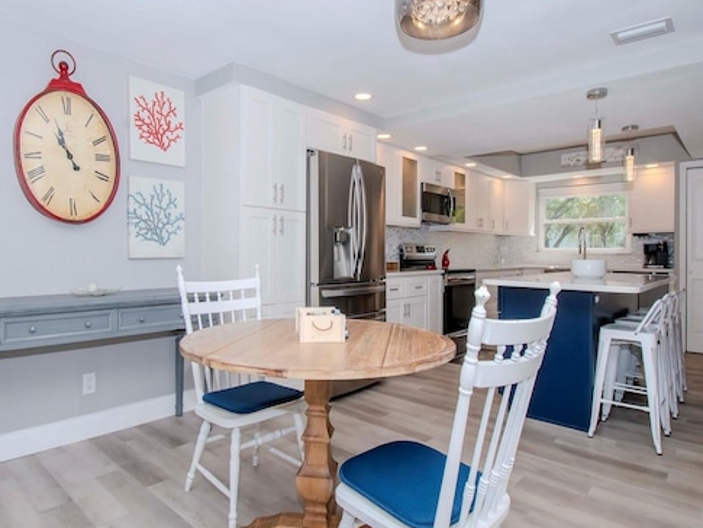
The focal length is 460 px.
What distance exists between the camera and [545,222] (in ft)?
23.8

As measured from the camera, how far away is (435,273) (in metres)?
4.92

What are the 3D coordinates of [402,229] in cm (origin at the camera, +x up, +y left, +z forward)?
(40, -58, 540)

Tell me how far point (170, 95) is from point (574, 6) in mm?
2488

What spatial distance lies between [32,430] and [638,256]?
22.2 ft

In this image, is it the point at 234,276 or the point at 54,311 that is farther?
the point at 234,276

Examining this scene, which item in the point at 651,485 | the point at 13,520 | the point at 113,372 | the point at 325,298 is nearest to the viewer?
the point at 13,520

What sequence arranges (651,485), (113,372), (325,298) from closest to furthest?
(651,485) < (113,372) < (325,298)

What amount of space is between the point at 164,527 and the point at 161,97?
8.29ft

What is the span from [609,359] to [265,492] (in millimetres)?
2300

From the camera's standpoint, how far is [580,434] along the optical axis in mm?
2998

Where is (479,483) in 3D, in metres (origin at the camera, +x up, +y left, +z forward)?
(-0.57, -0.33, 1.25)

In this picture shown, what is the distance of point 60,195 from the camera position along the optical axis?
100 inches

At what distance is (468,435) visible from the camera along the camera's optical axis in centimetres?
284

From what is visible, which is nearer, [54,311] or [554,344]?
[54,311]

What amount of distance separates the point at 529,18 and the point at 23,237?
2.96 m

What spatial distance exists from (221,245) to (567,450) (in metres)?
2.45

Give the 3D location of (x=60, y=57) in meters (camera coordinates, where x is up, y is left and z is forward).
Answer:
(1.20, 1.70, 2.56)

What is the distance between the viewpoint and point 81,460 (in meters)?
2.45

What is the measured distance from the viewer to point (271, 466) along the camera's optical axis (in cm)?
247

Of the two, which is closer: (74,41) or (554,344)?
(74,41)

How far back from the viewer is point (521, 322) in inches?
44.7

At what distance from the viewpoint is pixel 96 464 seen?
2.40 metres
